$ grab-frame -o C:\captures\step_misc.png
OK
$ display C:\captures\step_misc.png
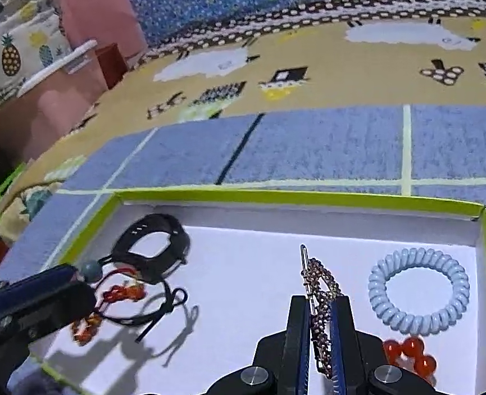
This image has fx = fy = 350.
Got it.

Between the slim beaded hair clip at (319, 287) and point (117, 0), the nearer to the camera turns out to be the slim beaded hair clip at (319, 287).
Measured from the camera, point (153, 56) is 121.0cm away.
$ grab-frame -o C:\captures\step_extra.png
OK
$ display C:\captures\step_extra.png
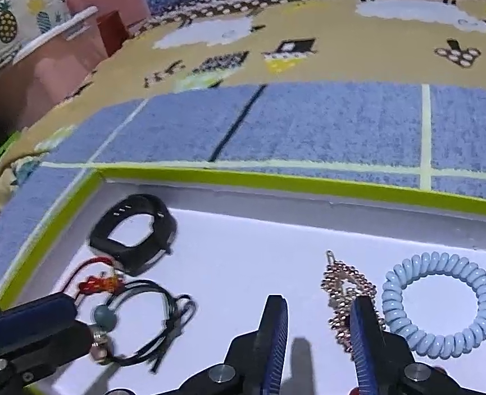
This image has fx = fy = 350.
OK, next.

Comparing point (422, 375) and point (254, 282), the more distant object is point (254, 282).
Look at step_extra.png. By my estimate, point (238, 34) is 76.4cm from the camera.
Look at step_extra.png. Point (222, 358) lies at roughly 15.0cm from the camera.
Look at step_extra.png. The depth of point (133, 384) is 15.1cm.
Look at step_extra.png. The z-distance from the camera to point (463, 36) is 51.3cm.
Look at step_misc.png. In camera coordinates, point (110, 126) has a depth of 74.4cm.
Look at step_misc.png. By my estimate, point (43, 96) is 93.1cm from the camera.
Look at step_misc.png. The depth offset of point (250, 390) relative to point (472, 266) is -8.6cm.
